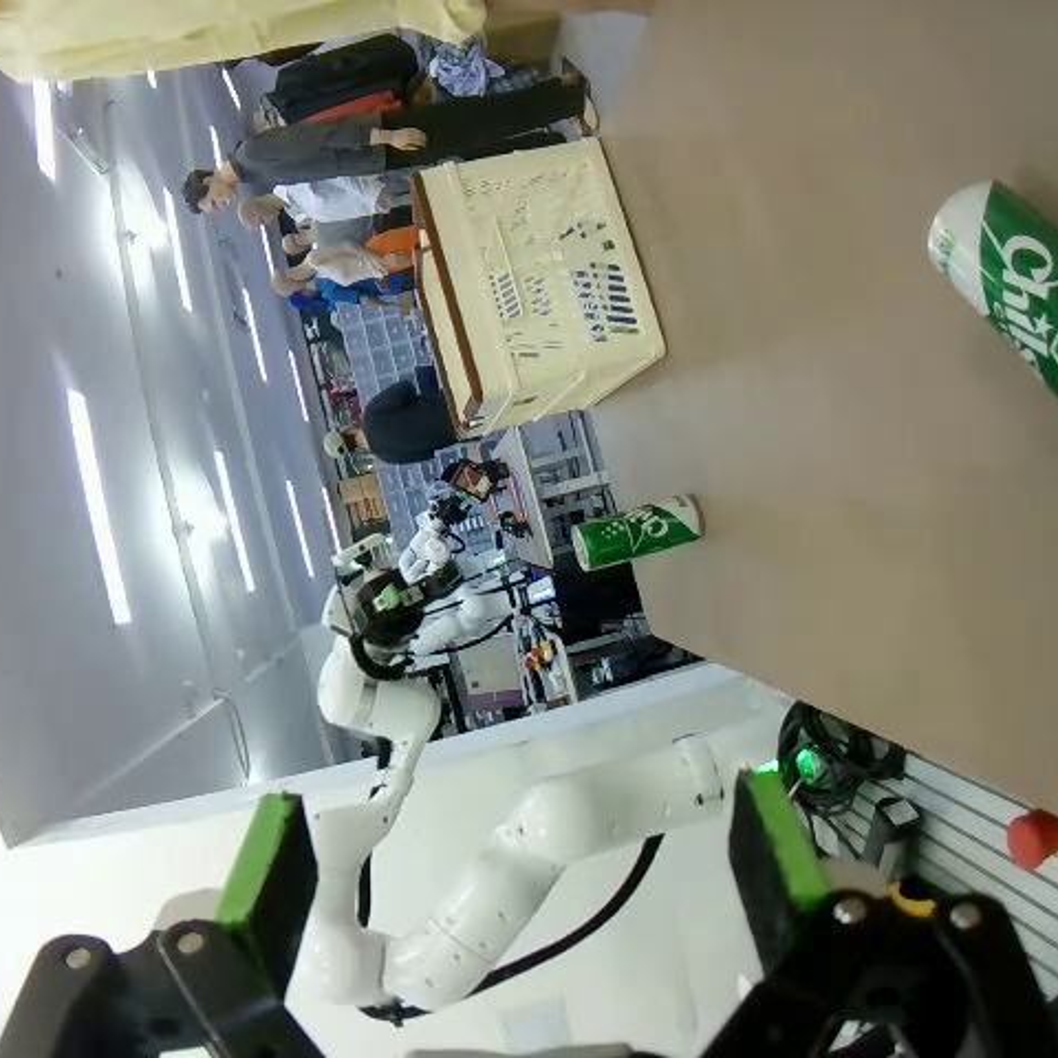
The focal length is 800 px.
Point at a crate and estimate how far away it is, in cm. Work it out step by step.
Position in the image: (541, 318)
Edges: (426, 308), (635, 256)
Span in the image = sqrt((635 - 426)^2 + (308 - 256)^2) = 215 px
Physical span: about 21.7 cm
Distance = focal length * physical span / span in the image = 800 * 21.7 / 215 = 80.7 cm
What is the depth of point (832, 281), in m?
0.421
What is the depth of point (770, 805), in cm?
11.4
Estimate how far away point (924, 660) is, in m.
0.420
